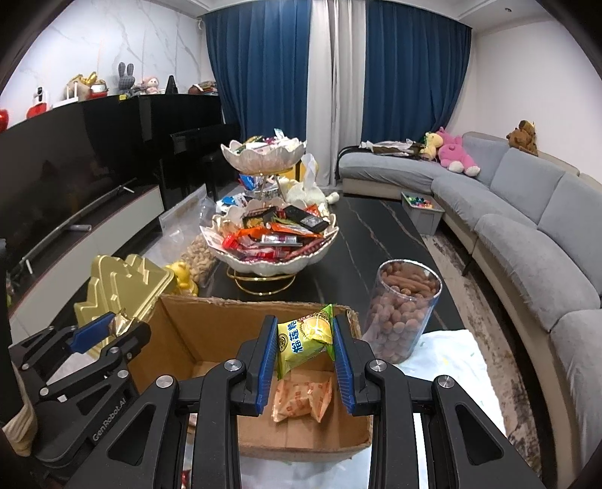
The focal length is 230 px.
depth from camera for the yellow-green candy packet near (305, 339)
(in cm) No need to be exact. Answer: The yellow-green candy packet near (305, 339) appears at a camera distance of 11 cm.
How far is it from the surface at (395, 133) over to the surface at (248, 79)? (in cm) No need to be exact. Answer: The vector from the surface at (395, 133) to the surface at (248, 79) has a length of 168 cm.
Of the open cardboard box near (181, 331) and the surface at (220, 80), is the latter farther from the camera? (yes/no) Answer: yes
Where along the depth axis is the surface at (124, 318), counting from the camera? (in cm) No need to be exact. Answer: The surface at (124, 318) lies at roughly 15 cm from the camera.
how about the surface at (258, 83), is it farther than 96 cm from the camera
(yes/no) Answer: yes
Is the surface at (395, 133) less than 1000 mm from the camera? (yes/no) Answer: no
